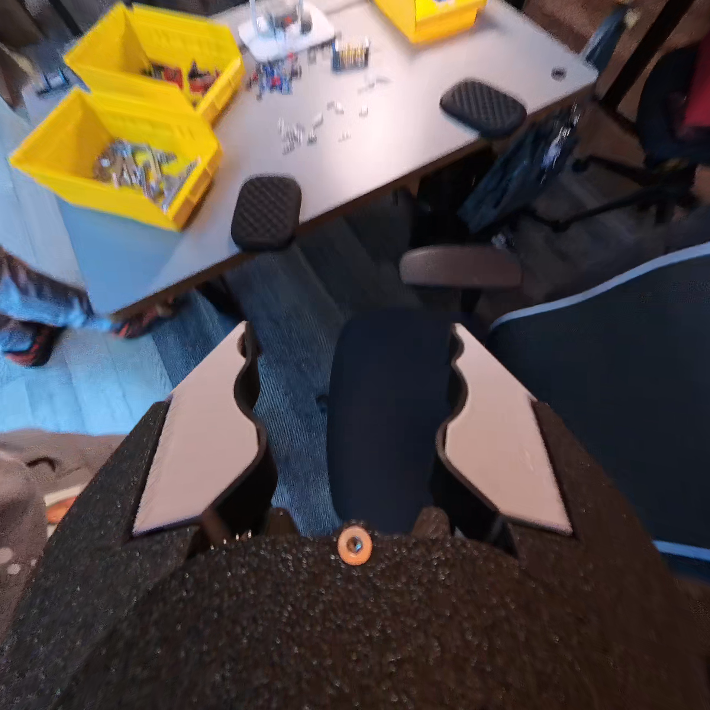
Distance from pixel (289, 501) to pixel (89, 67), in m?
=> Close to 1.259 meters.
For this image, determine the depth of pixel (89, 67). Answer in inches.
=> It's roughly 26.0 inches from the lens.
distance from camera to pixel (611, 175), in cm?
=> Depth: 143.7 centimeters.
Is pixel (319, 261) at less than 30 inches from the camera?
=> No.
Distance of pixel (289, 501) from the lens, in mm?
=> 1041 millimeters, roughly.
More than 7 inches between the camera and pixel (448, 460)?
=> No.
